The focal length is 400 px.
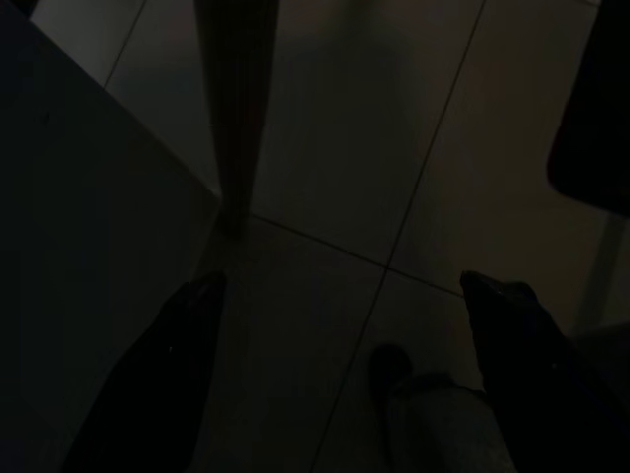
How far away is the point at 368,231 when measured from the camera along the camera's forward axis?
0.656m

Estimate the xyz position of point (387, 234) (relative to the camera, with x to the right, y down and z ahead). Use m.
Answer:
(0.119, -0.006, 0.655)

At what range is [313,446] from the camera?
613mm

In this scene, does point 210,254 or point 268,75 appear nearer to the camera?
point 268,75

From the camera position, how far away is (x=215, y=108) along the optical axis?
0.290 metres

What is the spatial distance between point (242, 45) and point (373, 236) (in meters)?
0.469

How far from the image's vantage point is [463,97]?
2.259 feet

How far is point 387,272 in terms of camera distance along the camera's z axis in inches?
25.51

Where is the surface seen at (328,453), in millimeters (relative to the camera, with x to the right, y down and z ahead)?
(20, 339, 611)

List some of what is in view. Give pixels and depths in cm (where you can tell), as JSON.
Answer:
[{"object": "wooden worktop leg", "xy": [234, 109], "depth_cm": 28.1}, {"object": "pale tiled floor", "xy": [374, 148]}]

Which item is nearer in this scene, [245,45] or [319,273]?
[245,45]

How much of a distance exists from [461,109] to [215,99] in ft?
1.765

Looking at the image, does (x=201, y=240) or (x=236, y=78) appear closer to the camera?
(x=236, y=78)

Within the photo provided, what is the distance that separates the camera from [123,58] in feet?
2.315

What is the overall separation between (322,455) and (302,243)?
337 millimetres

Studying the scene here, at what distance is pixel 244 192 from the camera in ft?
1.517

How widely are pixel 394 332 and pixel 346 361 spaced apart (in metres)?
0.089

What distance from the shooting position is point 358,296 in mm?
644
